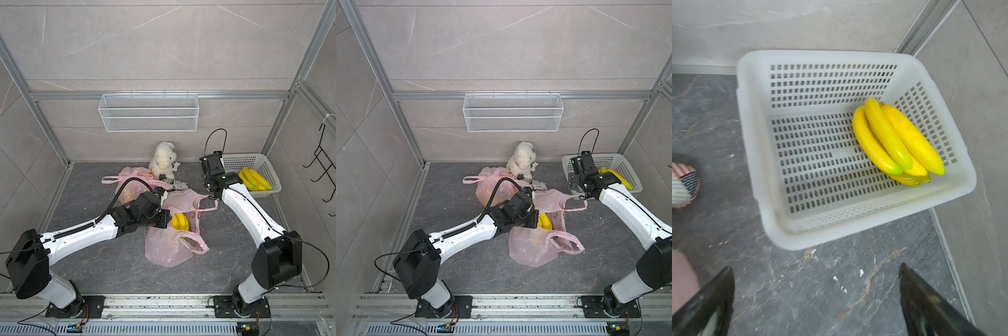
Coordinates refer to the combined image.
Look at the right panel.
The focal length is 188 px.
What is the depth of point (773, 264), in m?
0.285
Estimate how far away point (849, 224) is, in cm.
23.1
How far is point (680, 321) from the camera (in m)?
0.062
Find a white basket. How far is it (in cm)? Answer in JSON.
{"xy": [759, 174], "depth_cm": 21.9}
